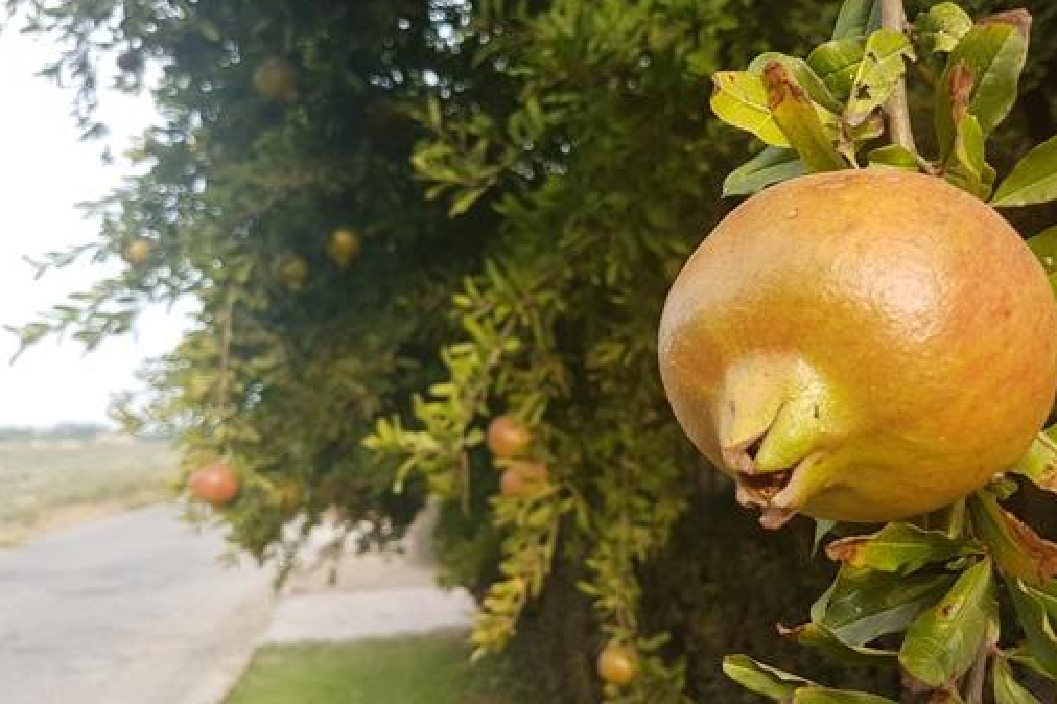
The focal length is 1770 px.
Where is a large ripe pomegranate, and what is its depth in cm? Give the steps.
Pixel: (859, 345)
Edges: (663, 366), (1055, 329)
Size in the image = sqrt((1055 - 663)^2 + (366 - 329)^2) = 394 px
Physical size: about 8.4 cm
Distance = focal length * physical size / size in the image = 1770 * 8.4 / 394 = 37.7 cm
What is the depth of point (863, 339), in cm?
37.3
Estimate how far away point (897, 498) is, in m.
0.383
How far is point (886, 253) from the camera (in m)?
0.377
